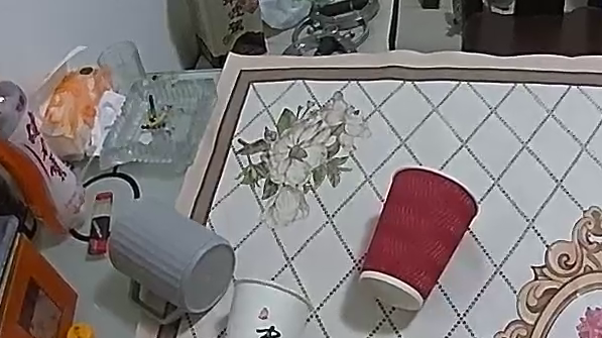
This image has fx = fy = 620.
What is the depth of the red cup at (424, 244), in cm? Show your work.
True span: about 7.3 cm
Endpoints: (378, 221), (450, 257)
Span in the image = sqrt((450 - 378)^2 + (257 - 221)^2) = 80 px
Distance from the camera = focal length * true span / span in the image = 620 * 7.3 / 80 = 56.6 cm
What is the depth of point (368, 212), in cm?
64.4
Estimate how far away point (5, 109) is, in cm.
51.8
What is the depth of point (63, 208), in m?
0.63
